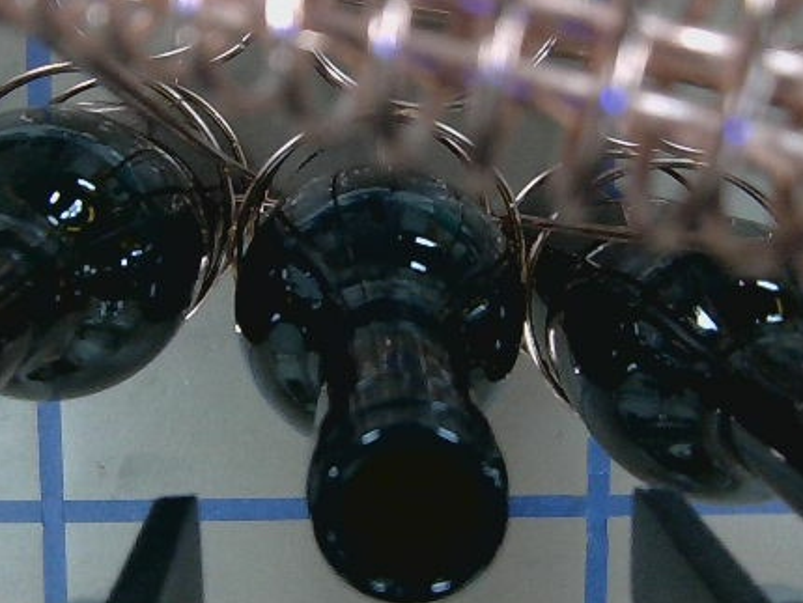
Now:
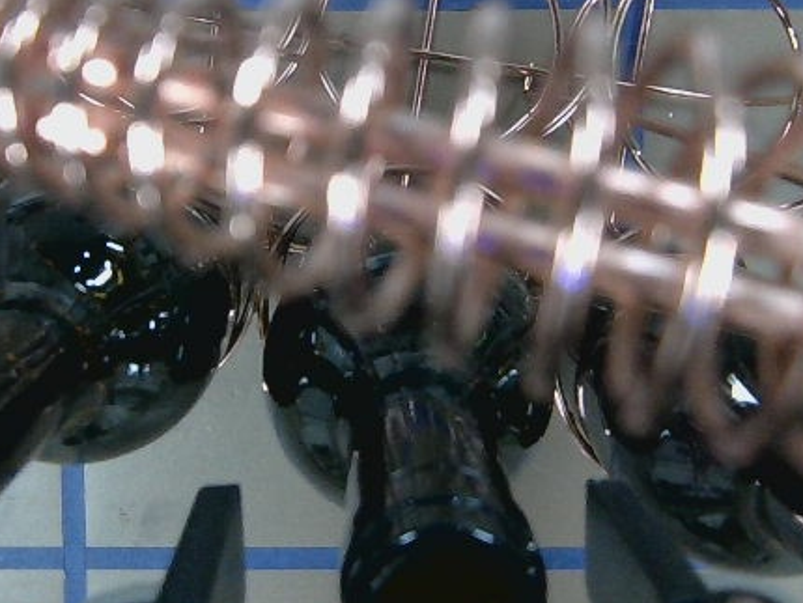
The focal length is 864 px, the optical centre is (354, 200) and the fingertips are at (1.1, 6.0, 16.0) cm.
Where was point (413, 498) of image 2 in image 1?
[378, 402]
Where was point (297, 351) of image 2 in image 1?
[269, 289]
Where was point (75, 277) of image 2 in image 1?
[47, 210]
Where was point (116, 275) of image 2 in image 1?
[88, 211]
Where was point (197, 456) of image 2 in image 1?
[174, 409]
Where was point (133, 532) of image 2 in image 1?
[111, 485]
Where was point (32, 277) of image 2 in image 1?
[3, 209]
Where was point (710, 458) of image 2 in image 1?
[674, 386]
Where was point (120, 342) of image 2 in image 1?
[92, 278]
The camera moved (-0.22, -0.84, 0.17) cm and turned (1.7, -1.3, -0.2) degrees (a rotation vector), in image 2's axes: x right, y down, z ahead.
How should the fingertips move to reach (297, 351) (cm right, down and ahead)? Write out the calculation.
In image 1: (269, 289)
Lens distortion: small
Corrected for the turn = (269, 289) rotated by (-1.7, 1.3, 0.2) degrees = (288, 315)
Disparity in y = 315 - 351 = -36 px
Pixels from centre = 315 - 200 = 115 px
Depth = (focal length × move down - pixels from centre × move ahead) / disparity = (864 × (-0.84) - 115 × 0.17) / (-36) = (-725.76 - 19.55) / (-36) = -745.31 / (-36) = 20.7 cm
Right of the camera = (x - centre x) × depth / focal length = (297 - 354) × 20.7 / 864 = -1.4 cm
Down from the camera = (y - centre y) × depth / focal length = (351 - 200) × 20.7 / 864 = 3.6 cm
From the fingertips = (right, down, depth) - fingertips = (-1.4, 3.6, 20.7) - (1.1, 6.0, 16.0) = (-2.5, -2.4, 4.7) cm
Would the fingertips close on that exact spot? no
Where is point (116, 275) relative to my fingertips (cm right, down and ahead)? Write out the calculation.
In image 1: (88, 211)
Lens distortion: small
Corrected for the turn = (88, 211) rotated by (-1.7, 1.3, 0.2) degrees = (109, 236)
Disparity in y = 236 - 275 = -39 px
Pixels from centre = 236 - 200 = 36 px
Depth = (focal length × move down - pixels from centre × move ahead) / disparity = (864 × (-0.84) - 36 × 0.17) / (-39) = (-725.76 - 6.12) / (-39) = -731.88 / (-39) = 18.8 cm
Right of the camera = (x - centre x) × depth / focal length = (116 - 354) × 18.8 / 864 = -5.2 cm
Down from the camera = (y - centre y) × depth / focal length = (275 - 200) × 18.8 / 864 = 1.6 cm
From the fingertips = (right, down, depth) - fingertips = (-5.2, 1.6, 18.8) - (1.1, 6.0, 16.0) = (-6.3, -4.4, 2.8) cm
Would the fingertips close on that exact spot? no
